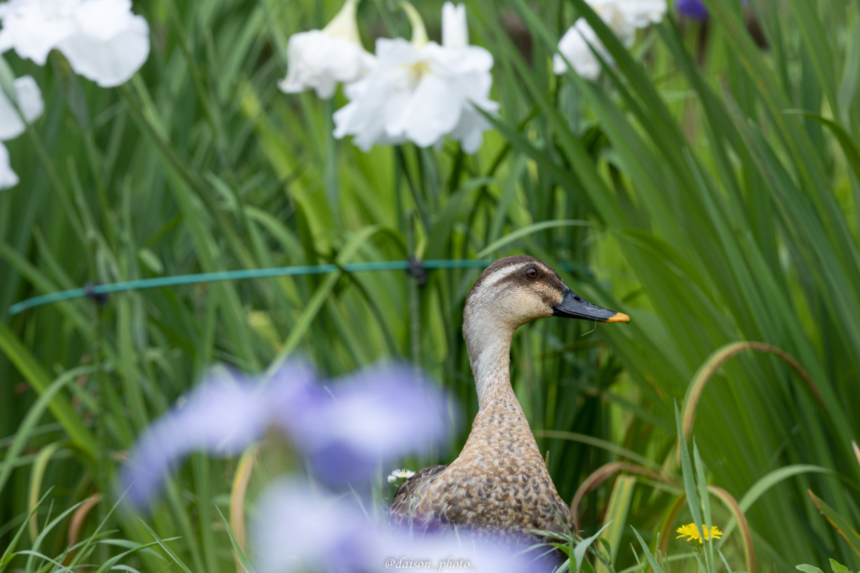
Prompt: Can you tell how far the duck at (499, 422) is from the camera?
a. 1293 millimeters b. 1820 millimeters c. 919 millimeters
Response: c.

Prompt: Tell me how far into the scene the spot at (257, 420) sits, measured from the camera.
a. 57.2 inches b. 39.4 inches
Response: b.

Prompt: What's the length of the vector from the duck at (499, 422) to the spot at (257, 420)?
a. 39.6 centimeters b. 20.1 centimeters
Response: b.

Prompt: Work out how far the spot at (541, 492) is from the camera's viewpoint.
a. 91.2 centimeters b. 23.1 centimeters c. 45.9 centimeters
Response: a.

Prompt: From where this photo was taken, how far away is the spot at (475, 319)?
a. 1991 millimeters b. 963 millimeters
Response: b.

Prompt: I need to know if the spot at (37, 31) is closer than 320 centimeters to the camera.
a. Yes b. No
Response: a.

